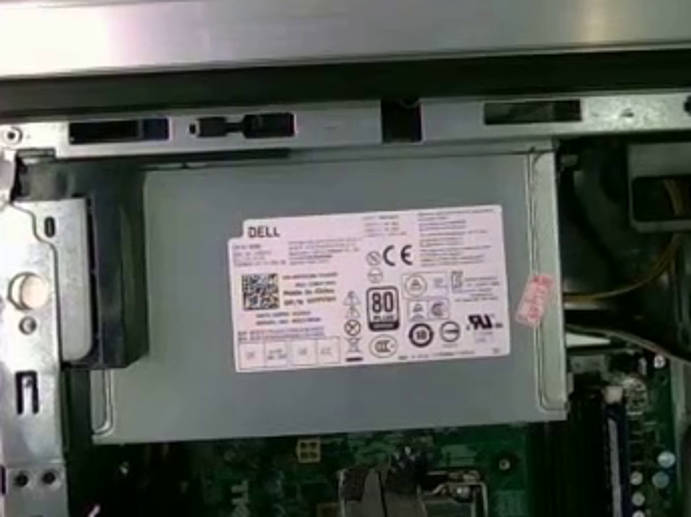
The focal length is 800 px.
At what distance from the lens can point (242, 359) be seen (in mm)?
225

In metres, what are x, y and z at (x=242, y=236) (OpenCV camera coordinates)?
(-0.029, -0.006, 0.222)

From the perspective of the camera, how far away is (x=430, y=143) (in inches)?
8.60

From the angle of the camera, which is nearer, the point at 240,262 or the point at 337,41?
the point at 240,262

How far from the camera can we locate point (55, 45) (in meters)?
0.370

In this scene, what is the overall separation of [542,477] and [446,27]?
0.215m

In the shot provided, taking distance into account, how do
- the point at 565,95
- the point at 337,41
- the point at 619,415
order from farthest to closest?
the point at 337,41 > the point at 619,415 > the point at 565,95

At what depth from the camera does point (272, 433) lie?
227 millimetres

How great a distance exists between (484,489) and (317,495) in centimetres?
7.6

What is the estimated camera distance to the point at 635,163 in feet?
0.747

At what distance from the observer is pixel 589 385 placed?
14.42 inches

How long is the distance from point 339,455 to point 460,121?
0.201m

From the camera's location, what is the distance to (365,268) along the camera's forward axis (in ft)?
0.736

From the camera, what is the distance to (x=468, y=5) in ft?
1.234

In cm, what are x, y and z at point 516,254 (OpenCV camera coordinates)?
(4.8, -0.1, 22.6)

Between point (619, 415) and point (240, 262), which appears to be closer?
point (240, 262)

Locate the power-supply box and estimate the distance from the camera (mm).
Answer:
[333, 288], 224 mm

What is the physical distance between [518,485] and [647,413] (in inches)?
2.66
